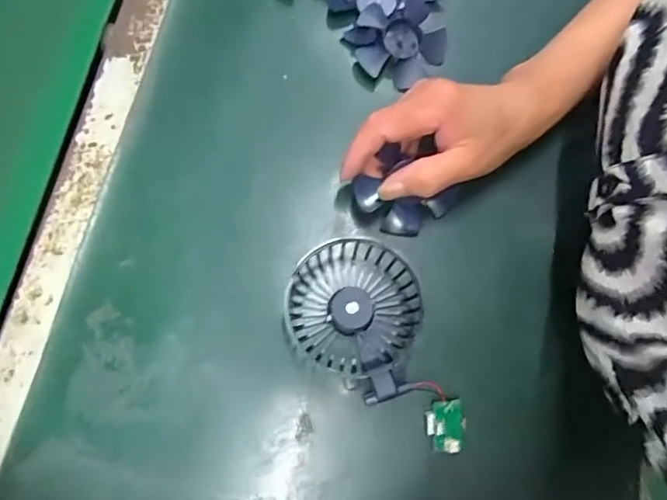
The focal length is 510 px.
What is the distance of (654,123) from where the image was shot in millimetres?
271

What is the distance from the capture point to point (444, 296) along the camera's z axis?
0.363m

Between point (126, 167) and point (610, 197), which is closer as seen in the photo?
point (610, 197)

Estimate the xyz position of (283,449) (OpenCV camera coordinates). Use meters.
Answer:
(-0.033, 0.129, 0.329)

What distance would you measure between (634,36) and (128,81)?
1.119 feet

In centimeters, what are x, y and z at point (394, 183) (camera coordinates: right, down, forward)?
(4.0, -4.4, 33.7)

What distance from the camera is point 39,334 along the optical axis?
33.9 cm

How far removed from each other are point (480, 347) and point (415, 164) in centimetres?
13.3

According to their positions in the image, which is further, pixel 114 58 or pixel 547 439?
pixel 114 58

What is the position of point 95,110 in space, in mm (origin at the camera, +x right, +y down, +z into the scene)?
(-183, -107, 382)

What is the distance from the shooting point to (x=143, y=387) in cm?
33.2

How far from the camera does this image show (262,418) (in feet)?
1.093

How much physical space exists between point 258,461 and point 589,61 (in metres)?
0.348

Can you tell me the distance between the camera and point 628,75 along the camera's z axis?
11.42 inches

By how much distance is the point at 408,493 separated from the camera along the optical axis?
0.323 metres

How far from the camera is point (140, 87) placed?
1.264ft

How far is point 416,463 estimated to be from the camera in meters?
0.328

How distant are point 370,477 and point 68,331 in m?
0.223

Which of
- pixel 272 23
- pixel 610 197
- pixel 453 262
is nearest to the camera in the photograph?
pixel 610 197

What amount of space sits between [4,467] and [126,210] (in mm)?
182

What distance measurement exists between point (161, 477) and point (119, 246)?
0.158m

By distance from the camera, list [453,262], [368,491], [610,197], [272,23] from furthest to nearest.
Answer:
[272,23] > [453,262] > [368,491] > [610,197]

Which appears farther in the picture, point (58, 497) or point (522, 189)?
point (522, 189)
